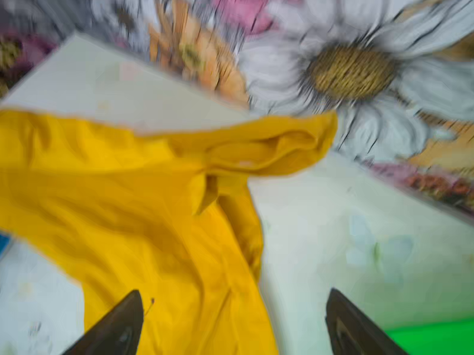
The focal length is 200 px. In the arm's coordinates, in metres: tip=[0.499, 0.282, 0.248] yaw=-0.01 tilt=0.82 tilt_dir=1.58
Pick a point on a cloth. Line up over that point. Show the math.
Cloth: pixel (138, 212)
Going straight down, the gripper lands at: (235, 275)
Gap right in the picture ≈ -0.163 m
Gap up in the picture ≈ 0.093 m
Picture right, in the arm's axes = (cos(yaw), sin(yaw)) = (cos(-0.01), sin(-0.01)) = (1.000, -0.010)
Picture up, in the arm's axes = (-sin(yaw), cos(yaw)) = (0.010, 1.000)
Move = gap right × picture right + gap up × picture up = -0.163 × (1.000, -0.010) + 0.093 × (0.010, 1.000) = (-0.162, 0.095) m
New position = tip + move = (0.499, 0.282) + (-0.162, 0.095) = (0.337, 0.377) m
Length of the move = √((-0.162)² + 0.095²) = 0.188 m
Lined up before the move (within 0.02 m)? 0.188 ≥ 0.02, so no
